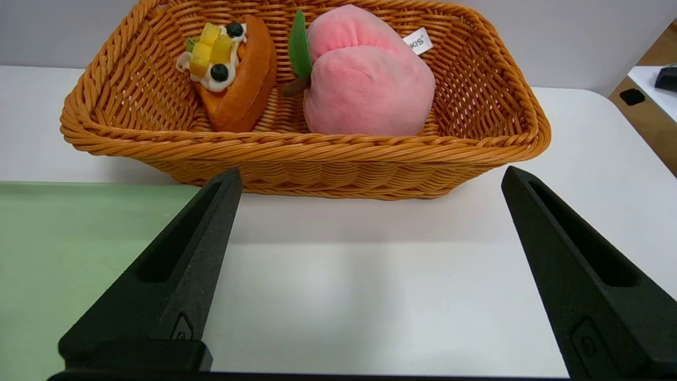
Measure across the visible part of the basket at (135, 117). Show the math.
Physical span: about 29.3 cm
Edge pixels: (65, 99), (536, 99)
Span in the image = 536 - 65 = 471 px
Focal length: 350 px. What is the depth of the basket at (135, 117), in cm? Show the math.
Distance = focal length * physical span / span in the image = 350 * 29.3 / 471 = 21.8 cm
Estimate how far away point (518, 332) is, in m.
0.224
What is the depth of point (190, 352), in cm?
6.2
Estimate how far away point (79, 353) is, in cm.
6.3
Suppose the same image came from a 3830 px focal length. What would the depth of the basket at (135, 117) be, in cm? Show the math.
Distance = focal length * physical span / span in the image = 3830 * 29.3 / 471 = 238.3 cm
